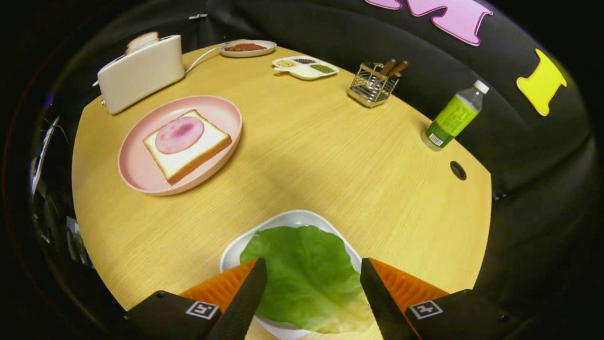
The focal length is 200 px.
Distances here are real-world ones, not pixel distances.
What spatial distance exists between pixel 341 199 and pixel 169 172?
0.797 feet

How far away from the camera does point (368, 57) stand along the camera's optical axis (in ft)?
1.668

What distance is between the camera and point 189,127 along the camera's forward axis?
0.870 feet

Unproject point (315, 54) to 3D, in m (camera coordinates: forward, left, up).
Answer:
(0.612, -0.036, 0.502)

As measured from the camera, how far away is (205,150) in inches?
9.77

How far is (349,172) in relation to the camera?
292mm

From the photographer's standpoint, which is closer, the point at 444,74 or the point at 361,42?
the point at 444,74

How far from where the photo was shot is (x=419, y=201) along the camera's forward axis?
0.272 meters

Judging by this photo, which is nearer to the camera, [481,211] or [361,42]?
[481,211]

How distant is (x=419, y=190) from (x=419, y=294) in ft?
0.836

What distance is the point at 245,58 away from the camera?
0.547 m

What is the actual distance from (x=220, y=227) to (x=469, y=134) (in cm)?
70.7

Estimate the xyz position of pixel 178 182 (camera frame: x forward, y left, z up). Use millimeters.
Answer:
(233, 171, -15)

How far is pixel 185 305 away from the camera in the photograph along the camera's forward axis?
2.33 inches

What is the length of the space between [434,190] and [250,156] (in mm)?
318

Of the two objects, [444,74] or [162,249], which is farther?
[444,74]

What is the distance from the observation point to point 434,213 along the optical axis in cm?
26.1

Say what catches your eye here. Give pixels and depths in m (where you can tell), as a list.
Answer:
- green lettuce leaf (307,275)
- white tray (289,220): 0.217 m
- pink plate (137,170)
- white toaster (140,74)
- round wooden table (349,161): 0.305 m
- green-labelled bottle (453,116): 0.282 m
